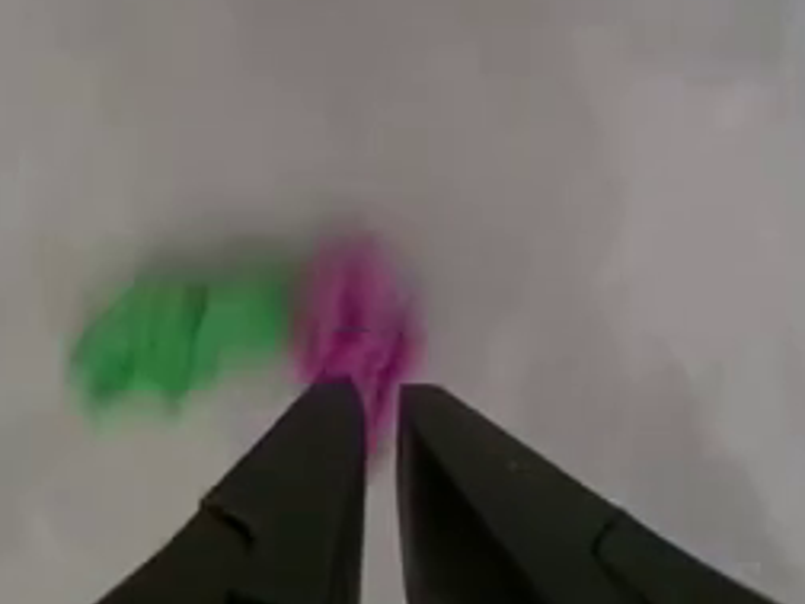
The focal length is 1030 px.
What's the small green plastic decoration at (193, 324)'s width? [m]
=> Maybe 0.018 metres.
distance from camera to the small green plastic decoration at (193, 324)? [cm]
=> Around 15.0 centimetres.
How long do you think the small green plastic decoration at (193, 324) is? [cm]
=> 3.3 centimetres end to end.
